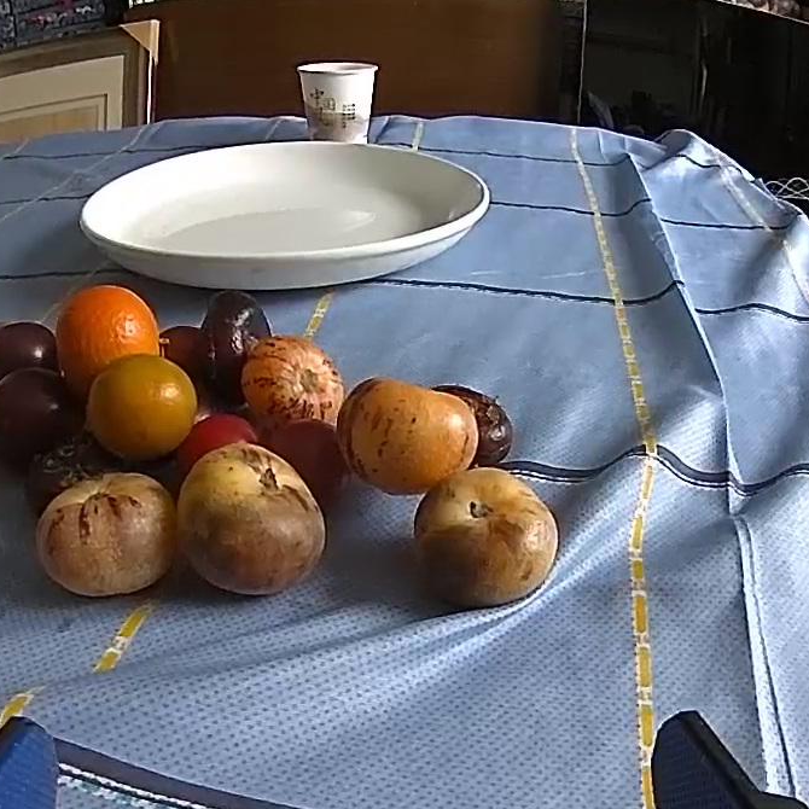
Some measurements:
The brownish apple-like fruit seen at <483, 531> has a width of 1.7 inches.
